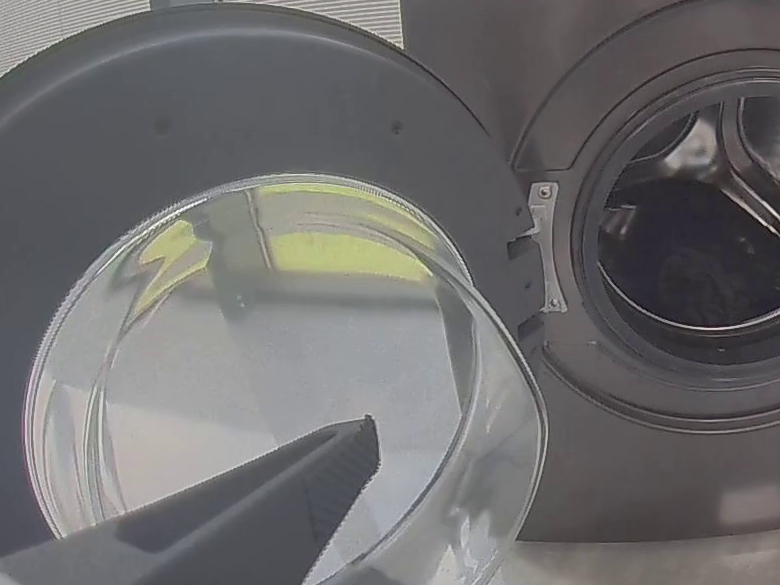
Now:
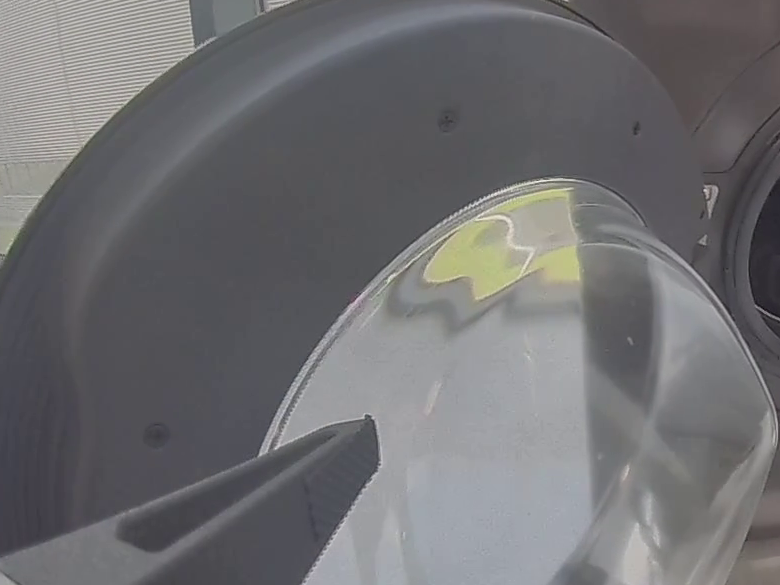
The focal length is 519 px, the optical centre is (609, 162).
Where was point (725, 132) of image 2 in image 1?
[559, 130]
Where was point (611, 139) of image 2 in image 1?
[365, 138]
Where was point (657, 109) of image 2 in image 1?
[430, 109]
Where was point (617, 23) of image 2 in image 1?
[445, 27]
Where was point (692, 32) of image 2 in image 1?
[517, 33]
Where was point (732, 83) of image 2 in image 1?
[562, 81]
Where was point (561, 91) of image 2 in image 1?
[290, 97]
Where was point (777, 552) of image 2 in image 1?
[676, 554]
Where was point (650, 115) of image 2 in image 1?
[419, 115]
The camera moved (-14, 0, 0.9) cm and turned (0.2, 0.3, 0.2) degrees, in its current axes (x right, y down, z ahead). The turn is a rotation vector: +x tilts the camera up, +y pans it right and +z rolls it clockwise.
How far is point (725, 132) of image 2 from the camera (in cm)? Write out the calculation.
Match in image 1: (559, 130)
Lens distortion: small
Without the rotation = (559, 130) rotated by (-0.2, -0.3, -0.2) degrees = (556, 132)
Parallax in x = 556 - 725 = -169 px
Pixels from centre = 556 - 609 = -53 px
Depth = (focal length × move right - pixels from centre × move ahead) / parallax = (519 × (-14) - (-53) × 0.9) / (-169) = (-7266 - (-47.7)) / (-169) = -7218.3 / (-169) = 42.7 cm
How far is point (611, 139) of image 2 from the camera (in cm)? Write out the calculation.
Match in image 1: (365, 138)
Lens distortion: too large to triangulate
Depth ≈ 26.7 cm
